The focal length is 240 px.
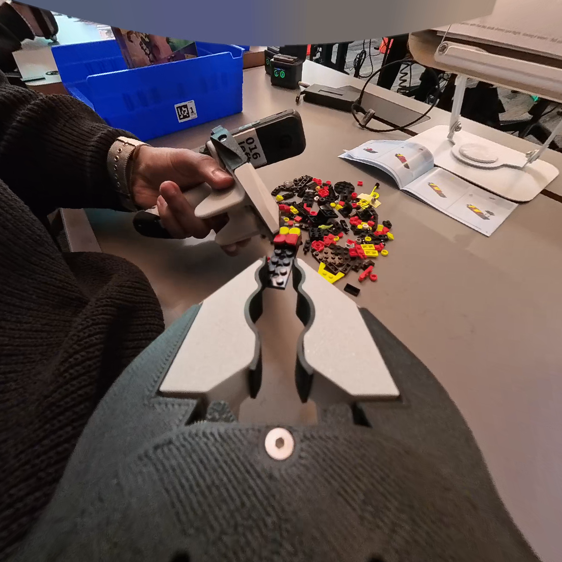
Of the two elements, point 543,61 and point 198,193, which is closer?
point 198,193

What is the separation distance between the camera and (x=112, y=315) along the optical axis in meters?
0.17

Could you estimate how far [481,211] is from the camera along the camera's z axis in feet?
1.12

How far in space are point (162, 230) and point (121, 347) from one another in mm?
122

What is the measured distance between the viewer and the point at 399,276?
273 mm

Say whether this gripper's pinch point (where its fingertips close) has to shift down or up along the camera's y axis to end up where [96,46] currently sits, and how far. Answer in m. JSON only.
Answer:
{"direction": "up", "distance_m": 0.440}

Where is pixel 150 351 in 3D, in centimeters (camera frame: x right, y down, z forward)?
(-4.1, 2.2, 7.5)

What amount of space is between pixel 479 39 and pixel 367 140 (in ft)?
0.61

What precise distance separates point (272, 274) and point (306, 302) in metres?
0.05

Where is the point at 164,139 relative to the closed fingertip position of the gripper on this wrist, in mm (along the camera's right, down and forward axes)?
(-220, -254, 295)

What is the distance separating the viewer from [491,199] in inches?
14.14

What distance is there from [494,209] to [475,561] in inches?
17.49

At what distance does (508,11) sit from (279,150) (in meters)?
0.32

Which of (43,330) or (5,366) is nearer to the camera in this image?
(5,366)

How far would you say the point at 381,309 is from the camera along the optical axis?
248 millimetres

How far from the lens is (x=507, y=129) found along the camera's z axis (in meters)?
1.76

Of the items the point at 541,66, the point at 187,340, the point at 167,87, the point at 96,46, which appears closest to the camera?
the point at 187,340

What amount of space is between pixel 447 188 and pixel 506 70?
0.14 metres

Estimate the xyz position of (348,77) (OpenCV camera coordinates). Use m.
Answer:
(0.194, -0.590, 0.683)

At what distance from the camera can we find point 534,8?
26.6 cm

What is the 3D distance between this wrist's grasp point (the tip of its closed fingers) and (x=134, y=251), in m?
0.22

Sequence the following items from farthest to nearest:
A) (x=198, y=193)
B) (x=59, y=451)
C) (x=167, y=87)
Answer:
(x=167, y=87)
(x=198, y=193)
(x=59, y=451)

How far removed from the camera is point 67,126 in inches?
9.35

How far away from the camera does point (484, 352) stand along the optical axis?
223mm

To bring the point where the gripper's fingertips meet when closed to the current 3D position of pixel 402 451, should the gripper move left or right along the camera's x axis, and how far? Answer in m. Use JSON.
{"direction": "right", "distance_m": 0.025}

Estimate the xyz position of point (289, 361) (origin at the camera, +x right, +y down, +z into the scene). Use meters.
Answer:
(0.008, 0.073, 0.215)

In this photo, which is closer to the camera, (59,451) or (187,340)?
(187,340)
